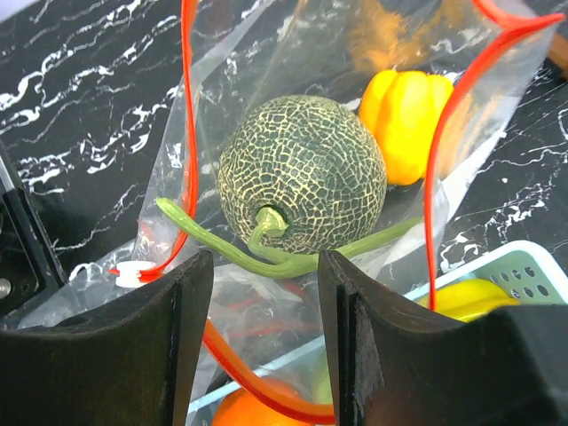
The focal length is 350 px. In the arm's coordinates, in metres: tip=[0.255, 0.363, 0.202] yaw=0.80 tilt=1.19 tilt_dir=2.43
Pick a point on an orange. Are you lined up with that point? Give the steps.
Orange: pixel (241, 408)
Spot straight below the gripper: (281, 273)
Offset right in the picture ≈ -0.036 m
Offset up in the picture ≈ -0.084 m
Picture right, in the arm's axes = (cos(yaw), sin(yaw)) = (cos(0.80), sin(0.80)) = (0.697, 0.717)
Picture up, in the arm's axes = (-sin(yaw), cos(yaw)) = (-0.717, 0.697)
Move = offset right × picture right + offset up × picture up = -0.036 × (0.697, 0.717) + (-0.084) × (-0.717, 0.697) = (0.035, -0.084) m
New position = tip + move = (0.255, 0.363) + (0.035, -0.084) = (0.290, 0.279) m
Distance to move = √(0.035² + (-0.084)²) = 0.091 m
Lined up (within 0.02 m)? 0.091 ≥ 0.02, so no
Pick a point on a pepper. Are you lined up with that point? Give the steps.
Pepper: pixel (403, 104)
Spot straight below the gripper: (281, 273)
Offset right in the picture ≈ 0.086 m
Offset up in the picture ≈ 0.121 m
Picture right, in the arm's axes = (cos(yaw), sin(yaw)) = (cos(0.80), sin(0.80)) = (0.697, 0.717)
Picture up, in the arm's axes = (-sin(yaw), cos(yaw)) = (-0.717, 0.697)
Move = offset right × picture right + offset up × picture up = 0.086 × (0.697, 0.717) + 0.121 × (-0.717, 0.697) = (-0.027, 0.146) m
New position = tip + move = (0.255, 0.363) + (-0.027, 0.146) = (0.228, 0.509) m
Distance to move = √((-0.027)² + 0.146²) = 0.148 m
Lined up (within 0.02 m)? 0.148 ≥ 0.02, so no
